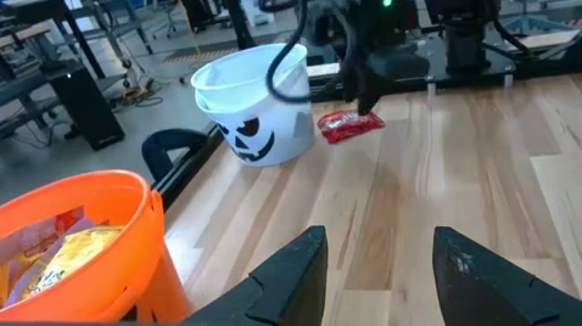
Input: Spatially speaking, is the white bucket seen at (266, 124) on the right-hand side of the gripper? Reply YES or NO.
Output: NO
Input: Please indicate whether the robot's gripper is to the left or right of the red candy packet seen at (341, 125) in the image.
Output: Right
